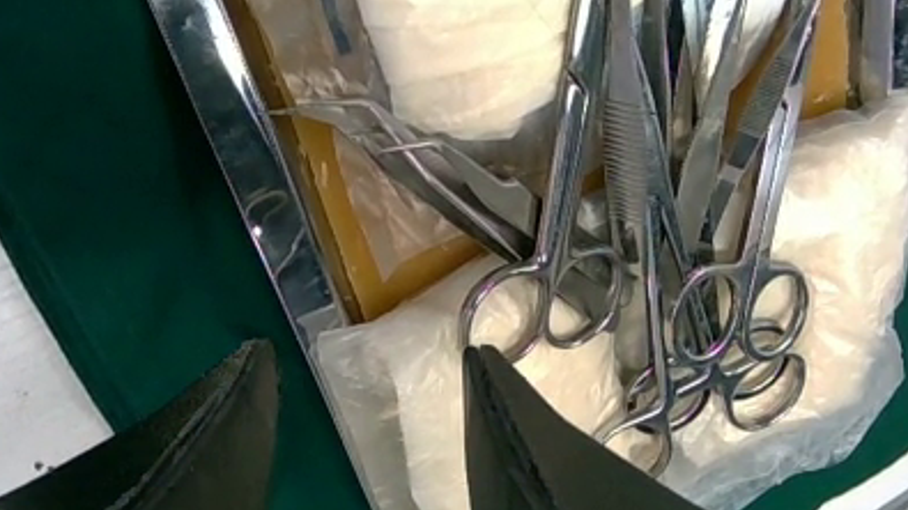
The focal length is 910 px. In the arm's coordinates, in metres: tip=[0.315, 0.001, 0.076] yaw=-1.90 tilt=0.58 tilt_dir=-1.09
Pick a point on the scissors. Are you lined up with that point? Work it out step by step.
Scissors: at (552, 258)
Spot straight below the gripper: (287, 244)
Error right in the image ~ 0.063 m
Error up in the image ~ -0.013 m
Image right, in the arm's axes = (cos(yaw), sin(yaw)) = (cos(-1.90), sin(-1.90)) = (-0.323, -0.946)
Image up, in the arm's axes = (-sin(yaw), cos(yaw)) = (0.946, -0.323)
Move = error right * image right + error up * image up = 0.063 * (-0.323, -0.946) + (-0.013) * (0.946, -0.323) = (-0.033, -0.055) m
Goal = tip + move = (0.315, 0.001) + (-0.033, -0.055) = (0.282, -0.054) m
Length of the move = sqrt((-0.033)**2 + (-0.055)**2) = 0.064 m
Lined up (within 0.02 m)? 0.064 >= 0.02, so no
